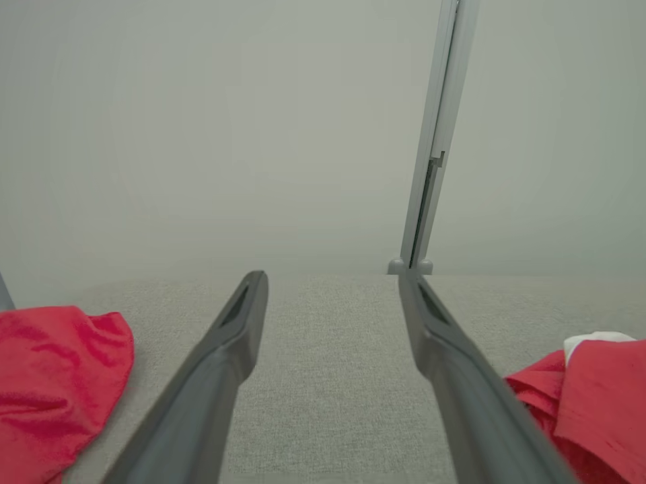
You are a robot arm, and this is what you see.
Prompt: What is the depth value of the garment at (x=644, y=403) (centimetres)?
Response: Roughly 18.2 centimetres.

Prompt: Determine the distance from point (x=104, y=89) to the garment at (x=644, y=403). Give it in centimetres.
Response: Roughly 85.1 centimetres.

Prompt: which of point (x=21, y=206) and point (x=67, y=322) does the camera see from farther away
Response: Point (x=21, y=206).

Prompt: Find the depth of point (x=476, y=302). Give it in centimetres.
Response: Roughly 41.1 centimetres.

